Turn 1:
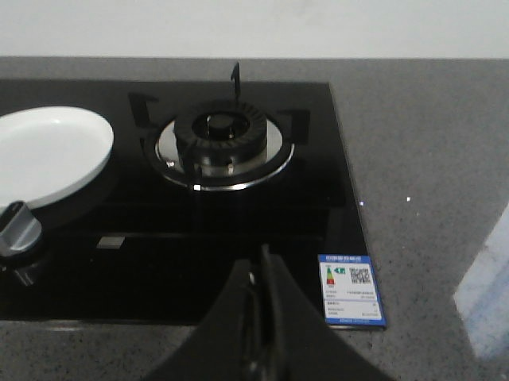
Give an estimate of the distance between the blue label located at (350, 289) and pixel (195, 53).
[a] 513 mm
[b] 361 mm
[a]
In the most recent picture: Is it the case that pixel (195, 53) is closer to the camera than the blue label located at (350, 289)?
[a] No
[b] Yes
[a]
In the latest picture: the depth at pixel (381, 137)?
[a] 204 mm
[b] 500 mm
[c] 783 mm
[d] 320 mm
[b]
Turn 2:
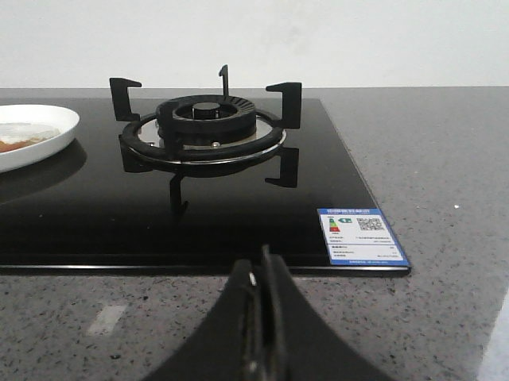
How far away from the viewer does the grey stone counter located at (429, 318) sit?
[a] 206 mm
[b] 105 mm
[a]
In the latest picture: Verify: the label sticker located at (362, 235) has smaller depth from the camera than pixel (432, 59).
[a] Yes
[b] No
[a]
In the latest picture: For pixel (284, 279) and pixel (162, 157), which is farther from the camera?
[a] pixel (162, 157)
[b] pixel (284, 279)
[a]
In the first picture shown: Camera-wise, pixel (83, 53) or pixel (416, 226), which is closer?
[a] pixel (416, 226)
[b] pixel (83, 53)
[a]
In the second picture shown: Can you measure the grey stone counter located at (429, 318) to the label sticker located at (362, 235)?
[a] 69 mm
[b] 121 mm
[a]
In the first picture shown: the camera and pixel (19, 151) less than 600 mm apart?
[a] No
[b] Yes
[b]
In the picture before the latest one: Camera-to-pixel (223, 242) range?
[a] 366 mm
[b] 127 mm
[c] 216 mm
[a]
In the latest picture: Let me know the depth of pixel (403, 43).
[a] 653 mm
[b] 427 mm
[a]
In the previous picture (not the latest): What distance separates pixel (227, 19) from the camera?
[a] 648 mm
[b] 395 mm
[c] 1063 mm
[a]
